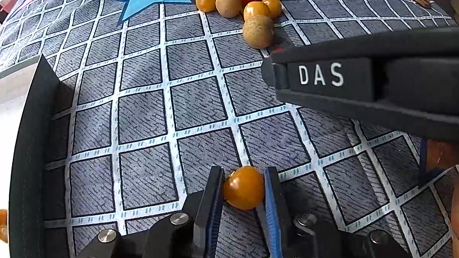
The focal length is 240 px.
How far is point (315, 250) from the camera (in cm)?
6.3
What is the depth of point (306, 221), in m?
0.08
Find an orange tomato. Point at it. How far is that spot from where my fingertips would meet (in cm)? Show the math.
Where the fingertips would meet: pixel (243, 175), depth ≈ 13.1 cm
Orange tomato: pixel (244, 187), depth ≈ 10.7 cm
Ahead = object depth − fingertip depth = 10.7 − 13.1 = -2.4 cm
Right of the fingertips ≈ 0.0 cm
Down from the fingertips ≈ 0.0 cm
Straight-line distance = √(ahead² + right² + down²) = √((-2.4)² + 0.0² + 0.0²) = 2.4 cm
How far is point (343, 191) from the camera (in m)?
0.12
